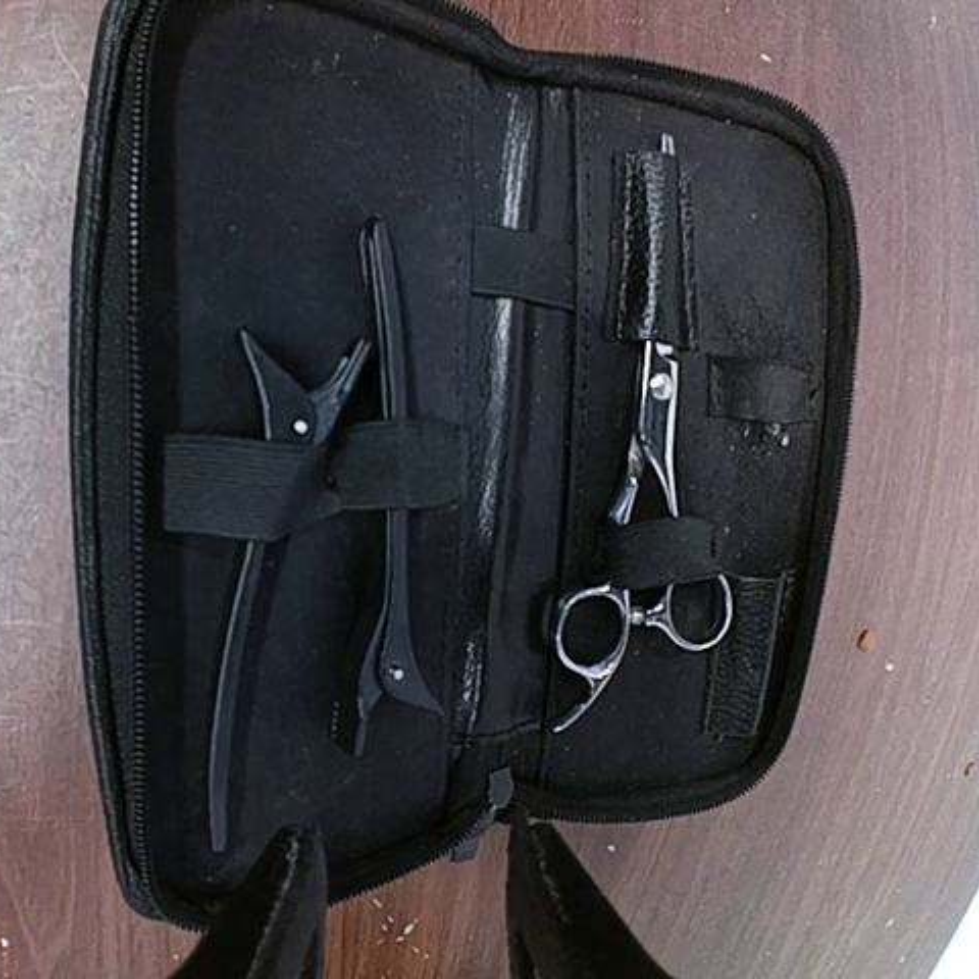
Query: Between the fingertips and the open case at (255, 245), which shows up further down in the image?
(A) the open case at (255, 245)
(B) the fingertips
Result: B
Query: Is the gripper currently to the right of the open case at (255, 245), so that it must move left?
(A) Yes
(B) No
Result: A
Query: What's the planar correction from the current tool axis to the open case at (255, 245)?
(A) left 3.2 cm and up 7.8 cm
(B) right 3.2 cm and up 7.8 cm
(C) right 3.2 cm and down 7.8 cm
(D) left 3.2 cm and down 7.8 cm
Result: A
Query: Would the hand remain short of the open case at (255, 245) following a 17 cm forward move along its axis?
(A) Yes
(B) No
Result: B
